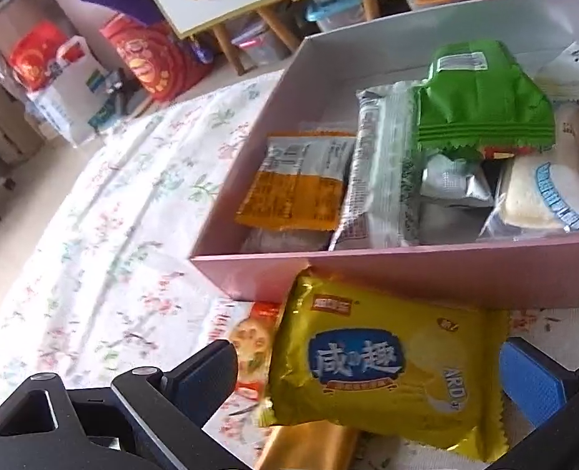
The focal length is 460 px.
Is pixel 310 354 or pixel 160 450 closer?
pixel 160 450

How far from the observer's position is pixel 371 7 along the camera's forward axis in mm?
996

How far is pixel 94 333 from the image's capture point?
30.0 centimetres

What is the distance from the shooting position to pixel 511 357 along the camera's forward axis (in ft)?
0.361

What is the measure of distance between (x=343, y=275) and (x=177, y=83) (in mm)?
1411

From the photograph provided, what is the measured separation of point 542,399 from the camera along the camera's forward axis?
91 millimetres

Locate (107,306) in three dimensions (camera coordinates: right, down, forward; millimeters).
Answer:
(-130, 50, 311)

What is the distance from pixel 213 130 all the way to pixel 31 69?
5.025 ft

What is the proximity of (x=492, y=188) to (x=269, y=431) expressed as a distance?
14.4 centimetres

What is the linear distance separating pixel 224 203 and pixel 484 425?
15.9cm

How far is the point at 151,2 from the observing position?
1.226 m

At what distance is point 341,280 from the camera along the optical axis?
0.583ft

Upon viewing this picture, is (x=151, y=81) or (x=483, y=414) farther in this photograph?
(x=151, y=81)

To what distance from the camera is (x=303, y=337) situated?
160mm

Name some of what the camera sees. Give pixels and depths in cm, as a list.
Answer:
- yellow cracker packet [388,364]: 15.3 cm
- green pouch [478,102]: 17.0 cm
- pink cardboard box [494,277]: 15.3 cm
- gold foil snack bar [306,452]: 16.1 cm

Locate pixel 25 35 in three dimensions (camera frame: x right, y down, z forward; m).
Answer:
(-1.048, -0.742, 1.473)

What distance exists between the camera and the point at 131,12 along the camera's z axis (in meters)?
1.229

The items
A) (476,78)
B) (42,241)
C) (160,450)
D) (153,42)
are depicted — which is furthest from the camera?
(153,42)
